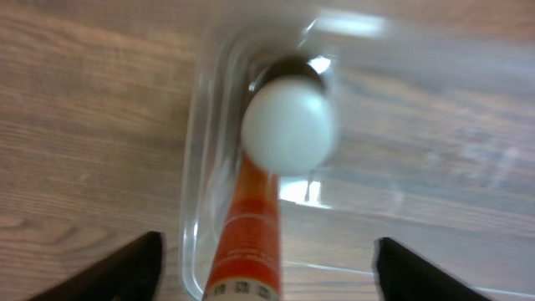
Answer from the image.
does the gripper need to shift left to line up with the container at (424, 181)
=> Nope.
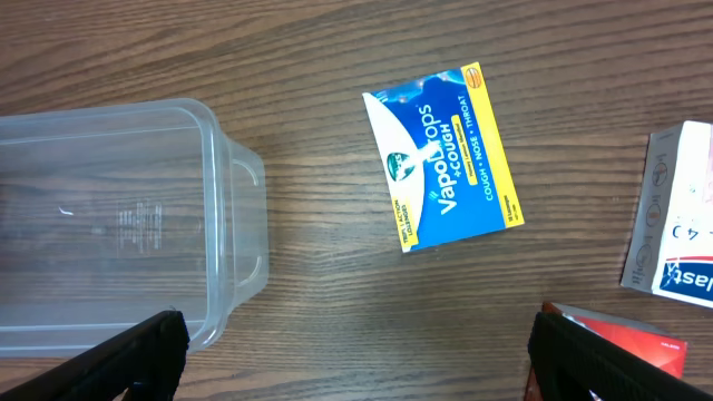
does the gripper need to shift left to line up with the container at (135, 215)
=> Yep.
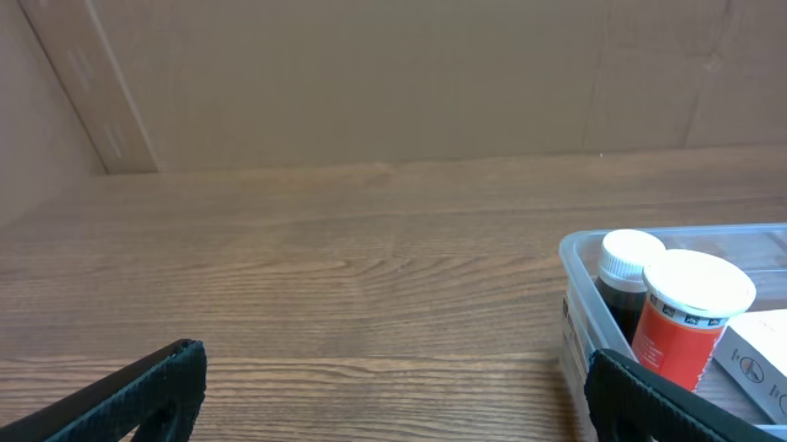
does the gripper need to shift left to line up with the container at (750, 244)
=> Nope.
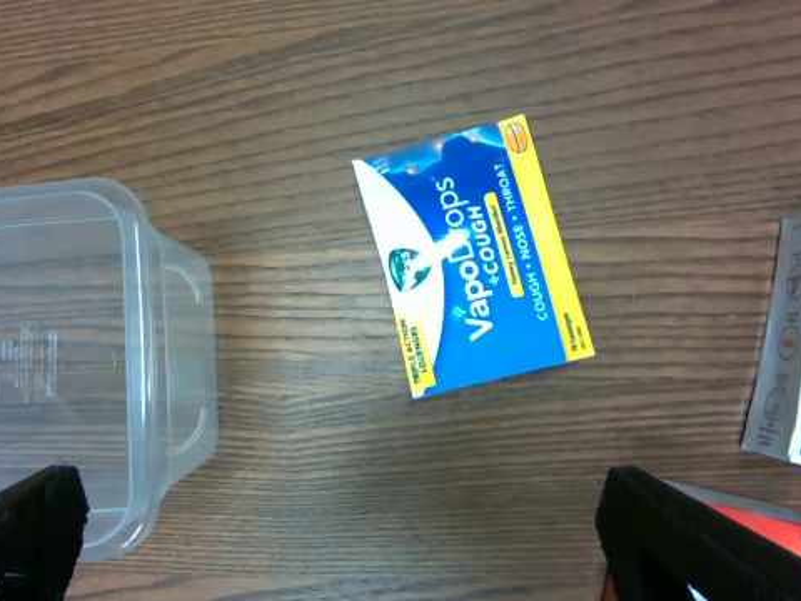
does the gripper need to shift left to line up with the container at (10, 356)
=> Yep.
